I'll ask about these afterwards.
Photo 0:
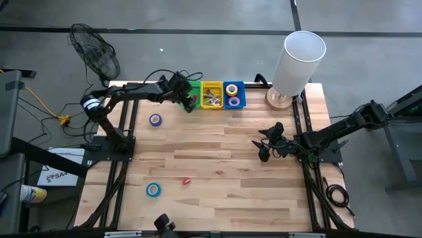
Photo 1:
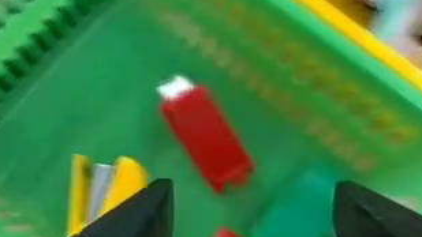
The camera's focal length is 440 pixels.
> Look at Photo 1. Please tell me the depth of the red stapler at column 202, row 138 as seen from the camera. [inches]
6.2 in
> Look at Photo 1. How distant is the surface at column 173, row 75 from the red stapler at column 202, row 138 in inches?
1.3 in
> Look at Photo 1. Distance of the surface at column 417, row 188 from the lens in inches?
5.0 in
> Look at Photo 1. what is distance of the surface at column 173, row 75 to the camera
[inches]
6.9 in
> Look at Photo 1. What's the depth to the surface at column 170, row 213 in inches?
3.8 in
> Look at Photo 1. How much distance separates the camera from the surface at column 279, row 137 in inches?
6.7 in
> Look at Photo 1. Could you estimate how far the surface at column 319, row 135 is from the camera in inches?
6.4 in
